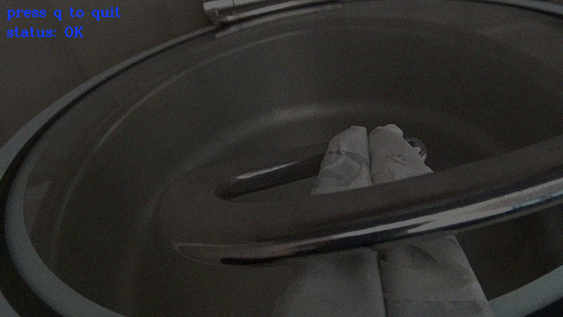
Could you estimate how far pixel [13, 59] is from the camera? 16.0 in
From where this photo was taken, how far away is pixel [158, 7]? 16.7 in
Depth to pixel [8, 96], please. 16.5 in
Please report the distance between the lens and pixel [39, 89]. 16.8 in
